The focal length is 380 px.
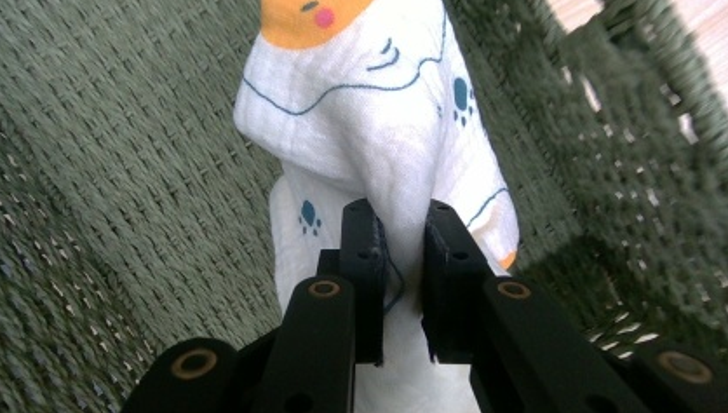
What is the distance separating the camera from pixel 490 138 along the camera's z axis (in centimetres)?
20.8

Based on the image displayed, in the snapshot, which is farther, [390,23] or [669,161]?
[669,161]

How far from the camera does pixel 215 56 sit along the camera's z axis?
0.21 metres

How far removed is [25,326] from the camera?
16.9 cm

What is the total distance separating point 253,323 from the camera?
225 millimetres

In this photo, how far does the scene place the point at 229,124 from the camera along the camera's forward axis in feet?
0.70

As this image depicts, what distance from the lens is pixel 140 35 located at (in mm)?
209

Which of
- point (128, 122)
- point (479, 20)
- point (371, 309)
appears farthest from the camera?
point (128, 122)

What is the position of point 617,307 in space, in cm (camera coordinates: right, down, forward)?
(14.5, 5.8, 21.5)

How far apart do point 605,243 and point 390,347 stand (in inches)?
6.19

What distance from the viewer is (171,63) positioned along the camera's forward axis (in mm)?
210

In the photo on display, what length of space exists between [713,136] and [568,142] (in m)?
0.08

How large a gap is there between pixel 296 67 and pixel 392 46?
1.03 inches

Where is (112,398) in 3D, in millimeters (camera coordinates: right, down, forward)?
(-126, 96, 187)

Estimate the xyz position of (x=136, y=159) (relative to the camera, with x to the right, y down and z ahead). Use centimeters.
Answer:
(-13.1, -2.7, 21.7)

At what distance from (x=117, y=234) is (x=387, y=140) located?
0.20 metres

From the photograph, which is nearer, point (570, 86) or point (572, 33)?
point (572, 33)

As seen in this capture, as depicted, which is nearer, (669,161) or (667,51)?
(667,51)

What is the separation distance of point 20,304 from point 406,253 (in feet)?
0.62

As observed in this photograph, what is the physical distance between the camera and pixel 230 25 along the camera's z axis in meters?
0.21

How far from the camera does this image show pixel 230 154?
21.4 centimetres

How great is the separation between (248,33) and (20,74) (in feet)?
0.44

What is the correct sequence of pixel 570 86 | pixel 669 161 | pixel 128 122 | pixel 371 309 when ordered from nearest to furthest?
pixel 371 309
pixel 669 161
pixel 570 86
pixel 128 122
